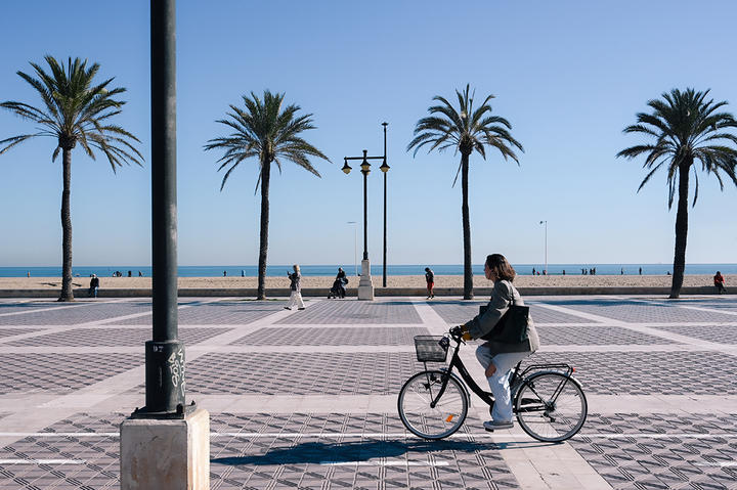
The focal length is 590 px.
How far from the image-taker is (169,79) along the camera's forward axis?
3.85 m

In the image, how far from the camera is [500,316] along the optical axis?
16.6 ft

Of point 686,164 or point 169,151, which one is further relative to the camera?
point 686,164

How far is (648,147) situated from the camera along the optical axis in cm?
2812

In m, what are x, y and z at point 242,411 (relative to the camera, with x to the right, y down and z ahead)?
(-1.41, 1.86, 6.55)

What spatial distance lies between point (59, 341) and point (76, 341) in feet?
1.19

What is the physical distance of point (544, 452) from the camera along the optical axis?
511 centimetres

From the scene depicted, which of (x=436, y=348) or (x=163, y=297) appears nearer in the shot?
(x=163, y=297)

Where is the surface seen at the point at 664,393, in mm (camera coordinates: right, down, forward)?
(3716, 1861, 7352)

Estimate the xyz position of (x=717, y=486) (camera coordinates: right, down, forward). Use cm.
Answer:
(256, 177, 430)

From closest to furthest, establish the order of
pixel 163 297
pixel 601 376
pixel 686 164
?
pixel 163 297
pixel 601 376
pixel 686 164

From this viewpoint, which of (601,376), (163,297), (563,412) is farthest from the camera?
(601,376)

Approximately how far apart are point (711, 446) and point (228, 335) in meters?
10.5

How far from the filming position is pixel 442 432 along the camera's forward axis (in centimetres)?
551

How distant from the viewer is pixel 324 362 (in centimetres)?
964

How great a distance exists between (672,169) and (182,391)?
29.3 meters

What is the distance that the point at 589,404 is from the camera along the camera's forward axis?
6785mm

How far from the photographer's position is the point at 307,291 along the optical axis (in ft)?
104

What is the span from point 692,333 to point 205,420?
12.9 metres

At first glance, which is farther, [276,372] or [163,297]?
[276,372]

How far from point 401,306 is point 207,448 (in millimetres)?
19924

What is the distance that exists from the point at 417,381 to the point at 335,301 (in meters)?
21.9

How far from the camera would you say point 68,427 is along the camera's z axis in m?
5.96
